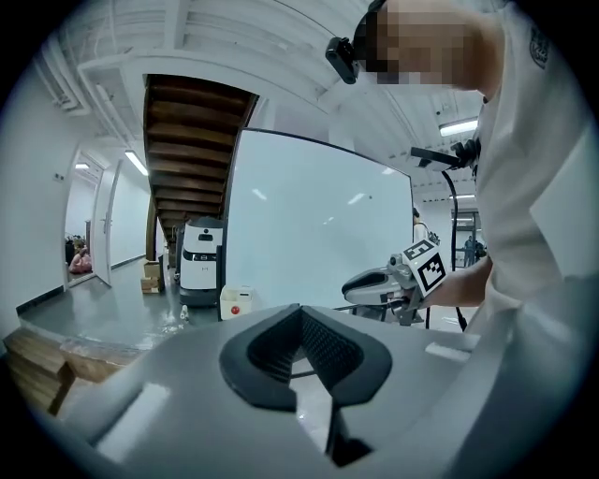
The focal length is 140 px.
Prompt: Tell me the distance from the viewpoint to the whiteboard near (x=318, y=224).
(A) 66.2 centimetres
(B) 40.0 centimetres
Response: A

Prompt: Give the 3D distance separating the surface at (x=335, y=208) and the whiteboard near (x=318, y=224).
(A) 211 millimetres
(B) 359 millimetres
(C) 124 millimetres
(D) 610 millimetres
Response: C

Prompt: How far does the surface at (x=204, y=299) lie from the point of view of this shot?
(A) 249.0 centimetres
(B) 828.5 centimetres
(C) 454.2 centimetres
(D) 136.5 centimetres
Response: D

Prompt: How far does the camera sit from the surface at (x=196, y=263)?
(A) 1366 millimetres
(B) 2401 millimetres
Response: A

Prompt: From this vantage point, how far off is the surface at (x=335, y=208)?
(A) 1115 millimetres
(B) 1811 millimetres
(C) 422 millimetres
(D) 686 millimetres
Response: D

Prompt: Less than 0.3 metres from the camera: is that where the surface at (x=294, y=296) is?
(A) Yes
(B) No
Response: B

